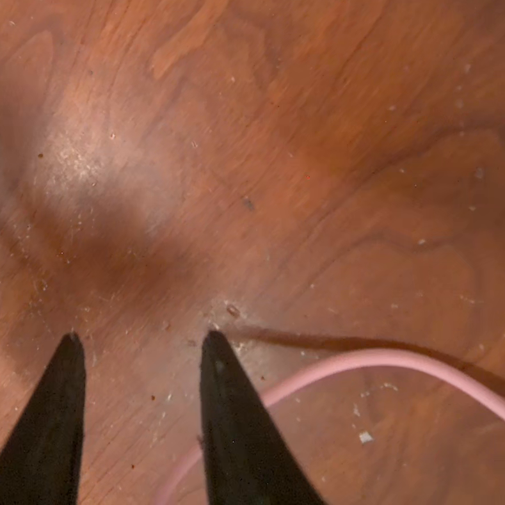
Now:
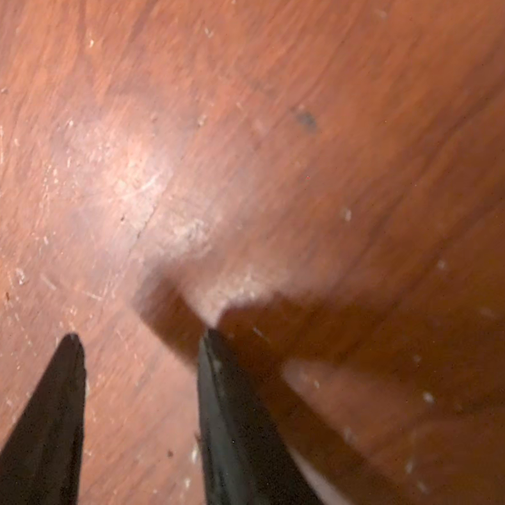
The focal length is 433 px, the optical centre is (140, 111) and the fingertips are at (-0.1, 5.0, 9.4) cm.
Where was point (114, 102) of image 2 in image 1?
[127, 176]
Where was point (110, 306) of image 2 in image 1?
[115, 306]
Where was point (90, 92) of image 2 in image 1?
[110, 167]
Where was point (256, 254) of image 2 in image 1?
[215, 276]
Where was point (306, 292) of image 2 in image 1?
[243, 299]
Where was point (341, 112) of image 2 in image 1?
[267, 203]
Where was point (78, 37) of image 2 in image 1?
[103, 130]
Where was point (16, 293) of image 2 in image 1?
[40, 296]
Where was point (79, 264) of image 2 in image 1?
[93, 278]
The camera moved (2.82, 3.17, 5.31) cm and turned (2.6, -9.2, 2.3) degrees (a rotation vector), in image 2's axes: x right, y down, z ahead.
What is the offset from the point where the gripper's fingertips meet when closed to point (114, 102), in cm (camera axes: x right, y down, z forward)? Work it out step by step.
Same point in image 1: (127, 176)
Lens distortion: small
Corrected for the turn = (127, 176) rotated by (-2.6, 9.2, -2.3) degrees = (200, 196)
Disparity in y = 196 - 102 = 94 px
Pixels from centre = 196 - 111 = 85 px
Depth = (focal length · move down - pixels from centre · move ahead) / disparity = (433 · 3.17 - 85 · 5.31) / 94 = (1372.61 - 451.35) / 94 = 921.26 / 94 = 9.8 cm
Right of the camera = (x - centre x) · depth / focal length = (114 - 140) · 9.8 / 433 = -0.6 cm
Down from the camera = (y - centre y) · depth / focal length = (102 - 111) · 9.8 / 433 = -0.2 cm
From the fingertips = (right, down, depth) - fingertips = (-0.6, -0.2, 9.8) - (-0.1, 5.0, 9.4) = (-0.5, -5.2, 0.4) cm
Would the fingertips close on that exact spot? no
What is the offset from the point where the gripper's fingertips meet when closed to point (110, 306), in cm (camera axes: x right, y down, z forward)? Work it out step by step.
Same point in image 1: (115, 306)
Lens distortion: small
Corrected for the turn = (115, 306) rotated by (-2.6, 9.2, -2.3) degrees = (193, 331)
Disparity in x = 193 - 110 = 83 px
Pixels from centre = 193 - 140 = 53 px
Depth = (focal length · move right - pixels from centre · move ahead) / disparity = (433 · 2.82 - 53 · 5.31) / 83 = (1221.06 - 281.43) / 83 = 939.63 / 83 = 11.3 cm
Right of the camera ≈ -0.8 cm
Down from the camera ≈ 4.8 cm
From the fingertips = (right, down, depth) - fingertips = (-0.8, 4.8, 11.3) - (-0.1, 5.0, 9.4) = (-0.7, -0.2, 1.9) cm
Would the fingertips close on that exact spot? no
